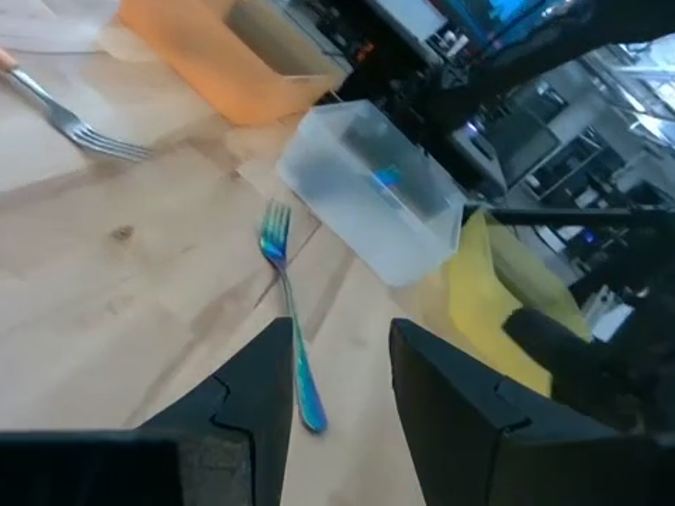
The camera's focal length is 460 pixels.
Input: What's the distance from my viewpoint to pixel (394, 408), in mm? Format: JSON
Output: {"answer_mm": 315}
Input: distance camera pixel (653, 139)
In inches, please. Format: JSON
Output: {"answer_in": 149.3}
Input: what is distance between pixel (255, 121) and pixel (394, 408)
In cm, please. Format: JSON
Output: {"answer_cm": 31.5}
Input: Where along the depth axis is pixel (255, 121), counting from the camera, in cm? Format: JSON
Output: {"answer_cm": 47.1}
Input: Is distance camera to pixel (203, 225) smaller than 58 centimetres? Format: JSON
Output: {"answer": true}
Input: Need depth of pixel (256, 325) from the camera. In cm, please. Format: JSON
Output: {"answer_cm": 27.3}
